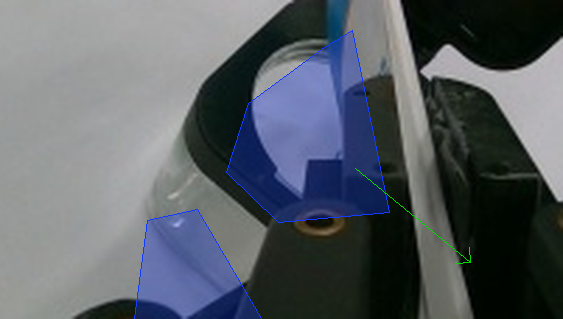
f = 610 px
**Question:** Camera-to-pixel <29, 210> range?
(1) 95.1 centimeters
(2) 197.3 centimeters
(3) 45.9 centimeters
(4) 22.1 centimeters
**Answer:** (4)

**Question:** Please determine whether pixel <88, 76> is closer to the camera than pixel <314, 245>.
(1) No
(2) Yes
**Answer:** (1)

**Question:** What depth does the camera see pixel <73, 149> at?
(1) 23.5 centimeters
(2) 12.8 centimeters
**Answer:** (1)

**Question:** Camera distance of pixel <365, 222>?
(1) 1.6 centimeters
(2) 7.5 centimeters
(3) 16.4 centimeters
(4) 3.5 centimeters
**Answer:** (2)

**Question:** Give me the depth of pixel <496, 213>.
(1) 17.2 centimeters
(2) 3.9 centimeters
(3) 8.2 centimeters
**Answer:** (3)

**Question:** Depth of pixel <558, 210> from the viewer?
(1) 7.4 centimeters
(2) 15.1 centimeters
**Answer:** (1)

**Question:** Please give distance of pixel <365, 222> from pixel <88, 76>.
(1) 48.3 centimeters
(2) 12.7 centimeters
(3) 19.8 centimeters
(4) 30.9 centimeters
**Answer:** (3)

